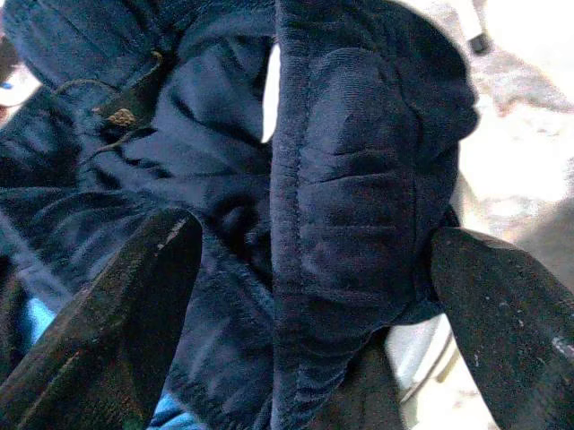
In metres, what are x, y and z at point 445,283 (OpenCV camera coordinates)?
(0.039, 0.017, 0.091)

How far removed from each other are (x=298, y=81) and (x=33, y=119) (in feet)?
0.437

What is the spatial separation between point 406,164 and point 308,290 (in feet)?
0.150

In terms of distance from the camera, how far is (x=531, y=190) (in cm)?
66.9

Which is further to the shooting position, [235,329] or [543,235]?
[543,235]

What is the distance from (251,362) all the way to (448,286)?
5.8 cm

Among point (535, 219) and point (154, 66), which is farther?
point (535, 219)

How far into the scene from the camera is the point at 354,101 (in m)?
0.094

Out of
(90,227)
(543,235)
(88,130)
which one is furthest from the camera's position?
(543,235)

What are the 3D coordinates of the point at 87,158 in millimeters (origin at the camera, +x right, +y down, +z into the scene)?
(-90, -26, 161)

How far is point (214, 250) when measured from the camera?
123mm

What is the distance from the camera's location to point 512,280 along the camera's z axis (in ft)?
0.222

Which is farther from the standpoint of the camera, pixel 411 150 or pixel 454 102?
pixel 454 102

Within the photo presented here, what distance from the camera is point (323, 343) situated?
92 millimetres

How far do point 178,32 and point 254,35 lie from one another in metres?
0.038

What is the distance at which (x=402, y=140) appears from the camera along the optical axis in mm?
102

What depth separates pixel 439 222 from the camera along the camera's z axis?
106 millimetres

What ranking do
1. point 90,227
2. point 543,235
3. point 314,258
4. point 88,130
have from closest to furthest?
point 314,258 < point 90,227 < point 88,130 < point 543,235

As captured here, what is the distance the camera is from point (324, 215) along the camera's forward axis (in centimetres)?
9.3

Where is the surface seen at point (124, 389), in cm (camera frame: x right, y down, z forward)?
(-2.9, 3.1, 6.4)

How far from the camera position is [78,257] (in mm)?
119

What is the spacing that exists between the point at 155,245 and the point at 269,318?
4.8 cm
